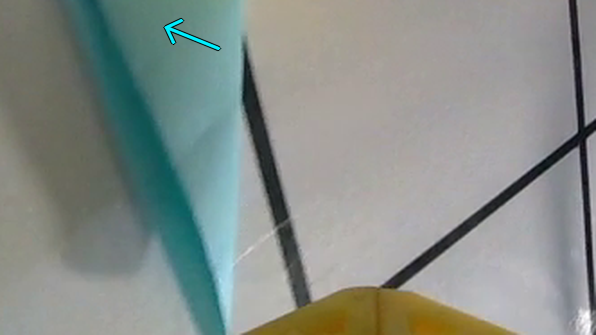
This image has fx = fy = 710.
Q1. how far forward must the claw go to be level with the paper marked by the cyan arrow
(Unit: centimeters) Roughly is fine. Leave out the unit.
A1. 3

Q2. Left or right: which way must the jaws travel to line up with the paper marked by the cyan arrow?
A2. left

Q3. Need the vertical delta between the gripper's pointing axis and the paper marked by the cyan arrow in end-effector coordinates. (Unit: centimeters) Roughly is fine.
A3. up: 3

